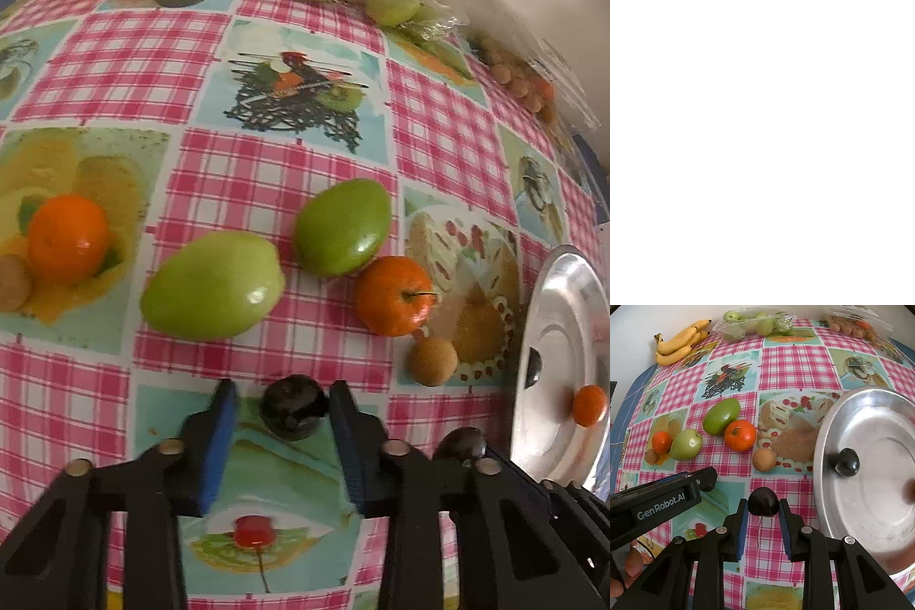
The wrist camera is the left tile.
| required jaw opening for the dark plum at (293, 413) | 2.7 centimetres. |
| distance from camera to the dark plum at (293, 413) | 11.4 centimetres. |
